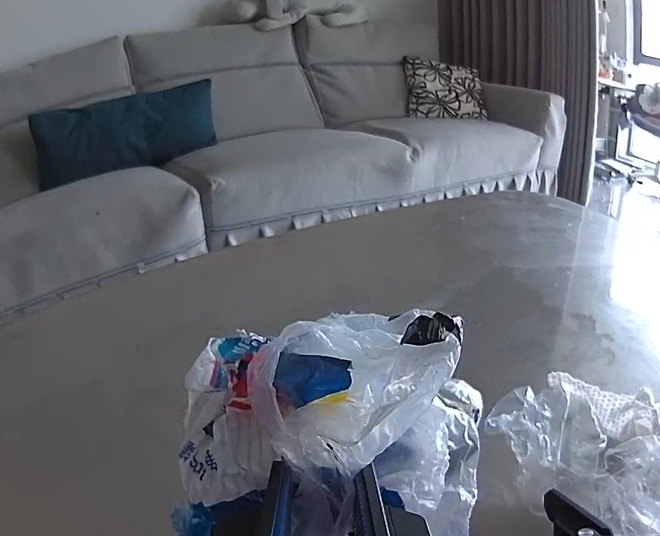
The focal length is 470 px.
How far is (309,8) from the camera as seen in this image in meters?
1.873

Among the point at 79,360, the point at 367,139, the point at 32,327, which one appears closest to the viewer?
the point at 79,360

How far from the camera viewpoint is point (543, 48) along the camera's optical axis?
200.8 centimetres

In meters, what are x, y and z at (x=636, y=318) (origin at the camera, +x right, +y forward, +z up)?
(0.356, 0.458, -0.040)

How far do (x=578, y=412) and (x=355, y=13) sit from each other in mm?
2140

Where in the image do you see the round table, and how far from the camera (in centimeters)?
[27,405], 36.6 centimeters

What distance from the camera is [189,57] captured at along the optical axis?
1686mm

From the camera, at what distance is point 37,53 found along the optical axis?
1500mm

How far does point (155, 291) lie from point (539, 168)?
6.089 ft

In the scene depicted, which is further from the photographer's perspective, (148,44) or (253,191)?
(148,44)

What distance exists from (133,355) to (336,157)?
1101 millimetres

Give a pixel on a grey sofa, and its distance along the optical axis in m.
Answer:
[133, 178], 1.251 m

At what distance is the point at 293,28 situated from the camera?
190.2cm

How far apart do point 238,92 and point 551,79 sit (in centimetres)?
149.3

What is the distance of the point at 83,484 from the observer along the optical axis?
0.282 m

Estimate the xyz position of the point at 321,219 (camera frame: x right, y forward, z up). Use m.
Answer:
(-0.026, 1.420, 0.149)

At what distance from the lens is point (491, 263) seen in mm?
585

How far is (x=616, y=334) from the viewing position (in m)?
0.431

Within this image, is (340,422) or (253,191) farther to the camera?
(253,191)
